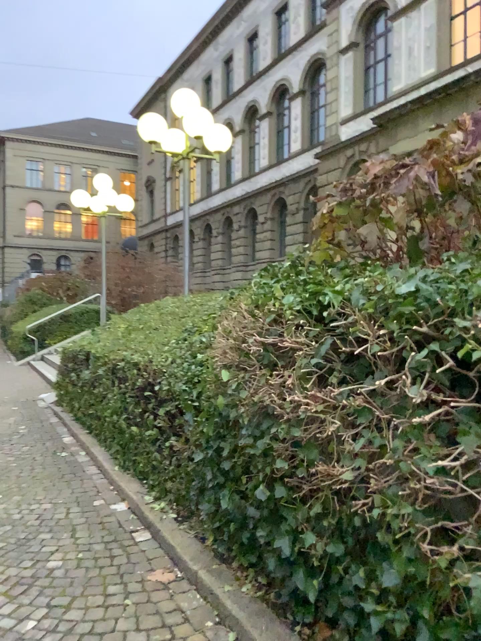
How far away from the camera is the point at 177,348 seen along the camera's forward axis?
432 centimetres

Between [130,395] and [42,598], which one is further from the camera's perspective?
[130,395]

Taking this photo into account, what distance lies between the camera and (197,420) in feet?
9.93

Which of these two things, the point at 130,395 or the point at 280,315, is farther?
the point at 130,395

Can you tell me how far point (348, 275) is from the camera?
2424 mm

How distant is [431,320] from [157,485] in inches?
101

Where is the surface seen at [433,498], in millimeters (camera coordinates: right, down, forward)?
(605, 576, 1653)

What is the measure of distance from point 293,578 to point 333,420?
713 millimetres

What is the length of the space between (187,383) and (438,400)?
231cm

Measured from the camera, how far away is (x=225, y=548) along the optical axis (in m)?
2.77

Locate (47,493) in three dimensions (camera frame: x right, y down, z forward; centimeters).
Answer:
(-147, 138, 407)

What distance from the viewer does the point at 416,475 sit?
5.60 ft

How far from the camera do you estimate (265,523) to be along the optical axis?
239 centimetres

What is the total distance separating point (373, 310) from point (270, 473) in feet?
2.84

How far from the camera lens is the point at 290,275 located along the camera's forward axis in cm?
288

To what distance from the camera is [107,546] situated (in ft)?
10.5

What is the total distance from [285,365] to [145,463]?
1.92m

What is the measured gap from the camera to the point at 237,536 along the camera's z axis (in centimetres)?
267

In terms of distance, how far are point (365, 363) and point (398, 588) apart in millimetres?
817

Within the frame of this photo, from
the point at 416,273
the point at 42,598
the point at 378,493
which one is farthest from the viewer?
the point at 42,598

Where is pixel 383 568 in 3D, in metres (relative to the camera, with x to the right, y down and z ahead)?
(0.45, 0.80, 1.67)

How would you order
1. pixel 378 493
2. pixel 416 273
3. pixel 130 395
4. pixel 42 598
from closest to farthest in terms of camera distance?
1. pixel 378 493
2. pixel 416 273
3. pixel 42 598
4. pixel 130 395

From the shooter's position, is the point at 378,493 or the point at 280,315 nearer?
the point at 378,493
